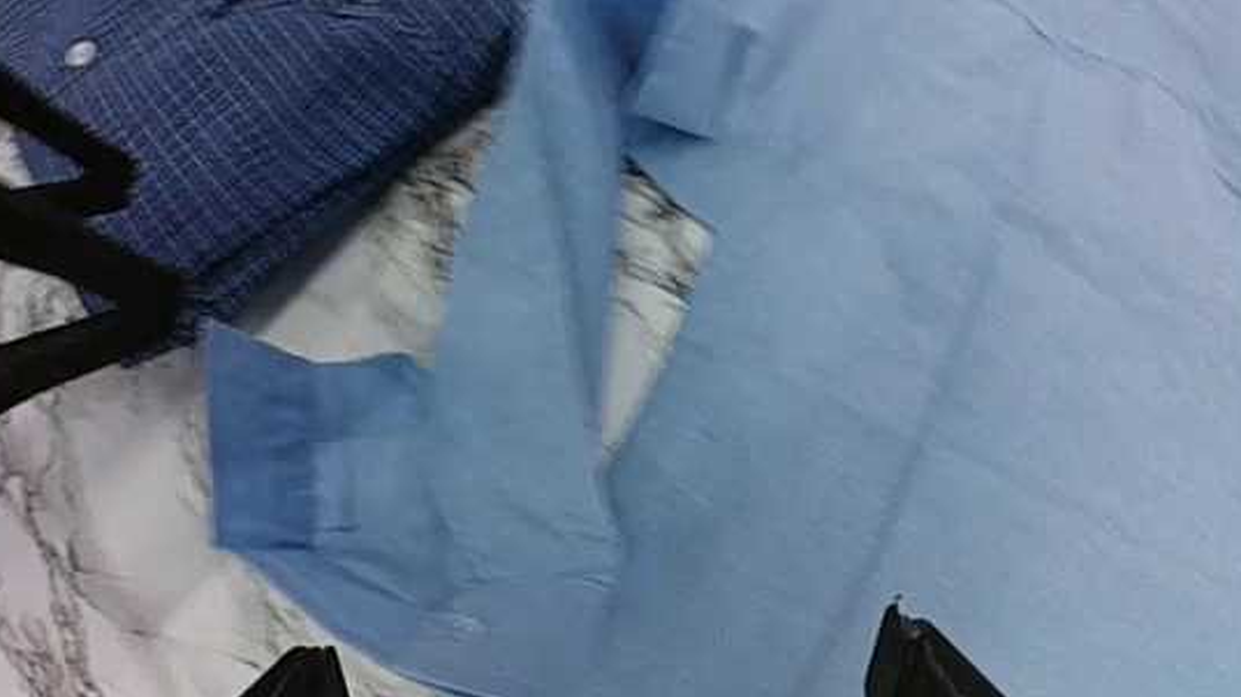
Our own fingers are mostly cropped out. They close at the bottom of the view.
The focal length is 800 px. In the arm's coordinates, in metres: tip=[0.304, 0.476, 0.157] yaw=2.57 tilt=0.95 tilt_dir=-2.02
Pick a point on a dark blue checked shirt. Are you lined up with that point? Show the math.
Dark blue checked shirt: at (260, 10)
Going straight down, the gripper lands at: (667, 681)
Error right in the picture ~ -0.150 m
Error up in the picture ~ 0.247 m
Picture right, in the arm's axes = (cos(yaw), sin(yaw)) = (cos(2.57), sin(2.57)) = (-0.841, 0.541)
Picture up, in the arm's axes = (-sin(yaw), cos(yaw)) = (-0.541, -0.841)
Move = error right * picture right + error up * picture up = -0.150 * (-0.841, 0.541) + 0.247 * (-0.541, -0.841) = (-0.007, -0.289) m
Target = tip + move = (0.304, 0.476) + (-0.007, -0.289) = (0.297, 0.187) m
Distance to move = sqrt((-0.007)**2 + (-0.289)**2) = 0.289 m
Lined up (within 0.02 m)? 0.289 >= 0.02, so no
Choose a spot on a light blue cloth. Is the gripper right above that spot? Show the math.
Light blue cloth: at (1005, 369)
Going straight down, the gripper lands at: (667, 681)
Error right in the picture ~ 0.122 m
Error up in the picture ~ 0.091 m
Picture right, in the arm's axes = (cos(yaw), sin(yaw)) = (cos(2.57), sin(2.57)) = (-0.841, 0.541)
Picture up, in the arm's axes = (-sin(yaw), cos(yaw)) = (-0.541, -0.841)
Move = error right * picture right + error up * picture up = 0.122 * (-0.841, 0.541) + 0.091 * (-0.541, -0.841) = (-0.152, -0.011) m
Target = tip + move = (0.304, 0.476) + (-0.152, -0.011) = (0.152, 0.465) m
Distance to move = sqrt((-0.152)**2 + (-0.011)**2) = 0.152 m
Lined up (within 0.02 m)? 0.152 >= 0.02, so no
